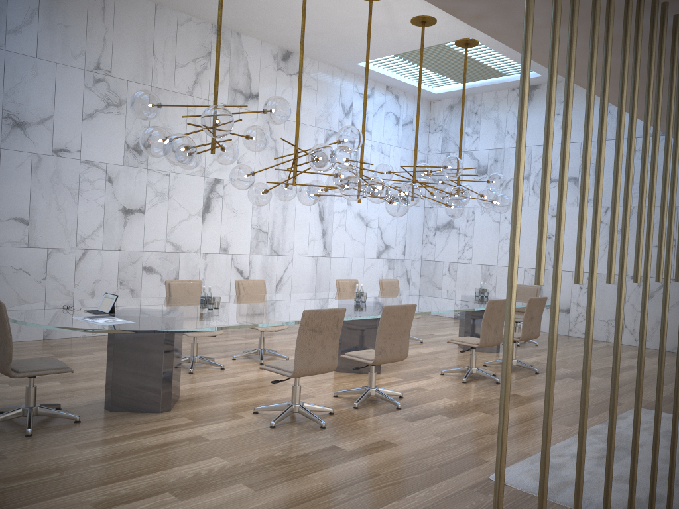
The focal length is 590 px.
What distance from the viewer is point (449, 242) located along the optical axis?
1337cm

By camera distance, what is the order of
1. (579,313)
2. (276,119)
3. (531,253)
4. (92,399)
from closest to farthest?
(92,399) → (276,119) → (579,313) → (531,253)

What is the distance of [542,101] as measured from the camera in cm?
1190

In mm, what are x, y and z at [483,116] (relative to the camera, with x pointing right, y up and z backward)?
(3148, 3018, -12834)

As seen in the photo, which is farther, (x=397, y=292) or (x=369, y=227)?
(x=369, y=227)

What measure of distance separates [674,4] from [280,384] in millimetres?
5059

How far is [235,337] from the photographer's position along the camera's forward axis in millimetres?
9044

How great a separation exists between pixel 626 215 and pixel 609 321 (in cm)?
993

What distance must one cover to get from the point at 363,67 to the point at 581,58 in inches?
358

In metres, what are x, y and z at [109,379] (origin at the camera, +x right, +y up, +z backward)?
(-1.96, -1.07, -5.02)

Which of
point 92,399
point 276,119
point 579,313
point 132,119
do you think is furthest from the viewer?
point 579,313

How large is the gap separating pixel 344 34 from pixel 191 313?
20.5 feet

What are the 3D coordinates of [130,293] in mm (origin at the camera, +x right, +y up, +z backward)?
(-3135, -593, -8840)

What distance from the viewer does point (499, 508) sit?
55.0 inches

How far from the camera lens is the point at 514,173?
1.39m

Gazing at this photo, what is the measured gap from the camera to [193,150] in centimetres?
503

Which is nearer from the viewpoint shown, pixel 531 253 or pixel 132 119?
pixel 132 119

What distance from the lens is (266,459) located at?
4121mm

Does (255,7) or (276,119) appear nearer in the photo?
(276,119)

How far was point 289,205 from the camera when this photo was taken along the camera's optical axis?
1094cm

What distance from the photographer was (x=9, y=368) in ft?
14.1

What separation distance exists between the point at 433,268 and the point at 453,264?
54 cm

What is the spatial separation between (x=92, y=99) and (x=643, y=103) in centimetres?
722
